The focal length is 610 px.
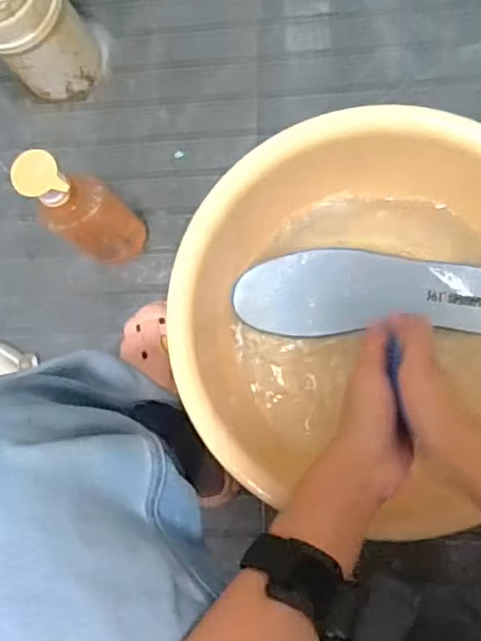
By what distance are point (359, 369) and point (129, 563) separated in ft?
0.622

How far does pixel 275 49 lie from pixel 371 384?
54.0cm

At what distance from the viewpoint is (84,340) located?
0.779 m

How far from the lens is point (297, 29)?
0.774 meters

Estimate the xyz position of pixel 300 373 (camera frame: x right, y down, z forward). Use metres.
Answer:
(0.055, 0.048, 0.554)

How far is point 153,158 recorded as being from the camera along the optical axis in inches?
31.00

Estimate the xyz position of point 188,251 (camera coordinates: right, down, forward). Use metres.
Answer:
(-0.039, -0.052, 0.468)

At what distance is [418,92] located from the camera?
2.422ft

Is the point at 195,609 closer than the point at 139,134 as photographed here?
Yes

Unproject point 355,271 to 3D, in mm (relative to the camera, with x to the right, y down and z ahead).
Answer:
(102, -43, 536)

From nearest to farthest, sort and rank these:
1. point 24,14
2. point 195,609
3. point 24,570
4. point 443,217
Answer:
point 24,570 → point 195,609 → point 443,217 → point 24,14

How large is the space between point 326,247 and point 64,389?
25.9 cm

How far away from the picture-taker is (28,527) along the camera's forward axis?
293mm

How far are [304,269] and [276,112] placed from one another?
0.316 meters

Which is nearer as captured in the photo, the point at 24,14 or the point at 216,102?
the point at 24,14

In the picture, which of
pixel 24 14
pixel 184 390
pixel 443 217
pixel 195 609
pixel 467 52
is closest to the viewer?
pixel 195 609

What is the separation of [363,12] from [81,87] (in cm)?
36.6

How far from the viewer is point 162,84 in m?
0.797

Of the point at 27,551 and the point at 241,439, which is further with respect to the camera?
the point at 241,439

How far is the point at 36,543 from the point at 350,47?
2.269 feet

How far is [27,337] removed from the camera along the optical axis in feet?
2.531

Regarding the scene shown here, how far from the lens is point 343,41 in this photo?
2.517ft

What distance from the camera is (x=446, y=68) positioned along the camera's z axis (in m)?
0.743
